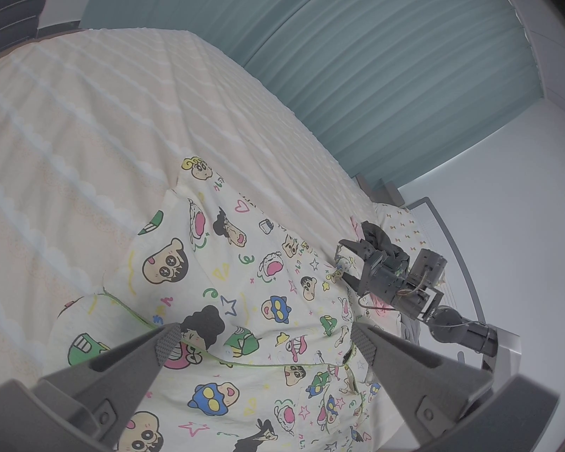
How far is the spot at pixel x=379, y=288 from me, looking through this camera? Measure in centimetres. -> ~32.8 cm
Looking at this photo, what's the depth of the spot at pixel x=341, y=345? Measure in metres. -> ~0.309 m
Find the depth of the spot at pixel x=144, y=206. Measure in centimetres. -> ~17.2 cm
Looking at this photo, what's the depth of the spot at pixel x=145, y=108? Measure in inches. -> ~9.1 in
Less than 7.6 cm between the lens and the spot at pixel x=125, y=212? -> no
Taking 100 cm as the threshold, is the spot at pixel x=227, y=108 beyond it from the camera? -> no
